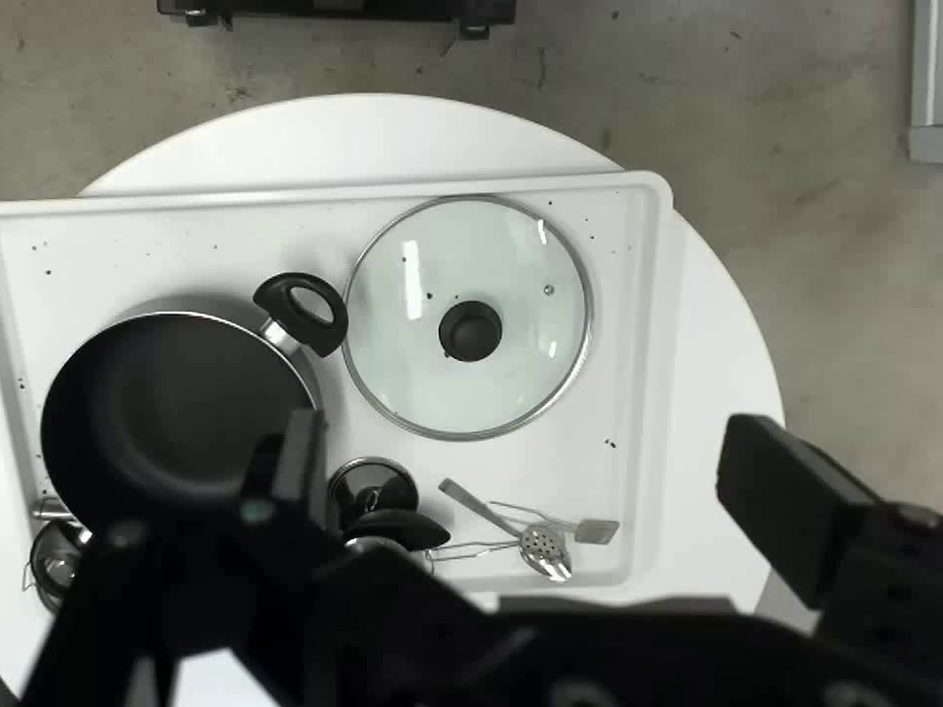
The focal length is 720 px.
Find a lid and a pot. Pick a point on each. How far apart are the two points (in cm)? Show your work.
Lid: at (432, 340), depth: about 72.2 cm
Pot: at (181, 405), depth: about 74.1 cm
Offset across the image: about 26.5 cm
Depth offset = 74.1 - 72.2 = 1.9 cm
Total distance = sqrt(offset across the image^2 + depth offset^2) = sqrt(26.5^2 + 1.9^2) = 26.6 cm
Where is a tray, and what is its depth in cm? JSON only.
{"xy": [284, 232], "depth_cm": 69.2}
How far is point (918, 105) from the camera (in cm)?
131.5
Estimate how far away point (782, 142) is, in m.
1.359
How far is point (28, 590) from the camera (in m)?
0.814
